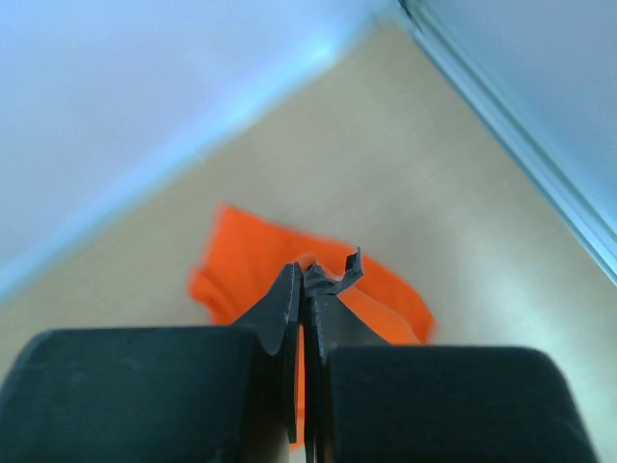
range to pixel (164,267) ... 56.2 cm
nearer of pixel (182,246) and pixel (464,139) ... Pixel (464,139)
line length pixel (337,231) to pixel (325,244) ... 2.4 cm
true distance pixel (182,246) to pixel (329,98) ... 30.3 cm
